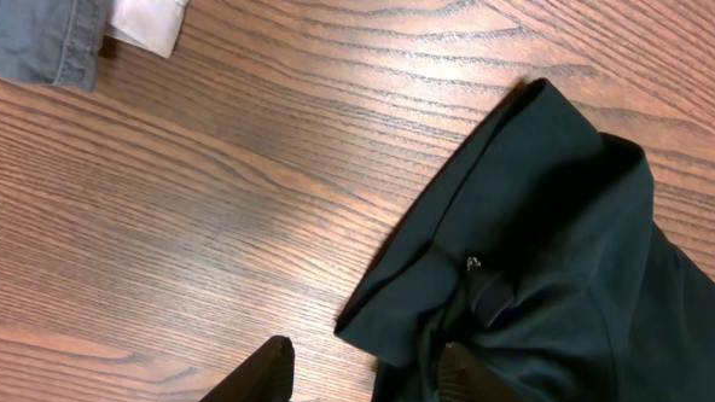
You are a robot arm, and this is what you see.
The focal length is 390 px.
[request] What left/right and up/down correction puts the grey garment at (42, 44) dead ahead of the jaws?
[A] right: 131 millimeters; down: 66 millimeters
[B] left: 131 millimeters; up: 66 millimeters
[C] left: 131 millimeters; down: 66 millimeters
[D] right: 131 millimeters; up: 66 millimeters
[reply] [B]
[request] How far does the arm still need to advance before the fingertips are even with the grey garment at (42, 44)?
[A] 62 millimeters
[B] 100 millimeters
[reply] [B]
